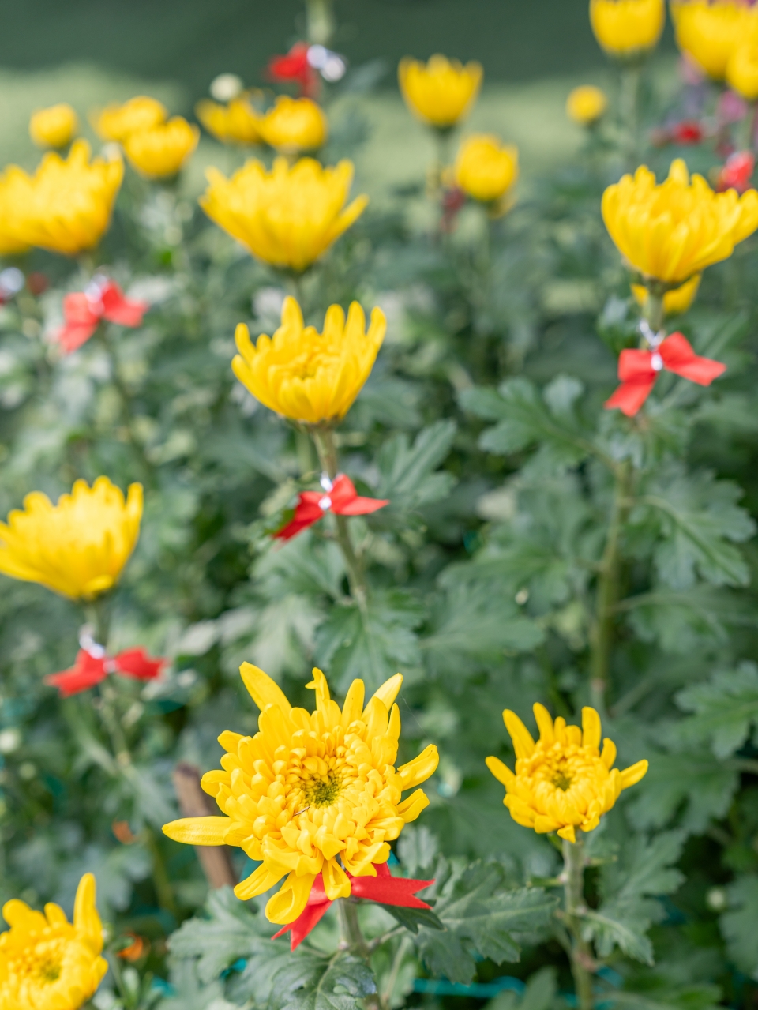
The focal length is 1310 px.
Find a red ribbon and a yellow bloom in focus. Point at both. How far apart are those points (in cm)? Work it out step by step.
Red ribbon: pixel (358, 889), depth ≈ 42.4 cm
Yellow bloom in focus: pixel (311, 792), depth ≈ 41.2 cm
Difference in the image plane ≈ 3.7 cm
Depth difference = 42.4 - 41.2 = 1.2 cm
Distance = sqrt(difference in the image plane^2 + depth difference^2) = sqrt(3.7^2 + 1.2^2) = 3.9 cm
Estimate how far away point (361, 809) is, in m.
0.393
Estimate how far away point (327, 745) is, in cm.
41.9
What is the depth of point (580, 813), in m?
0.433
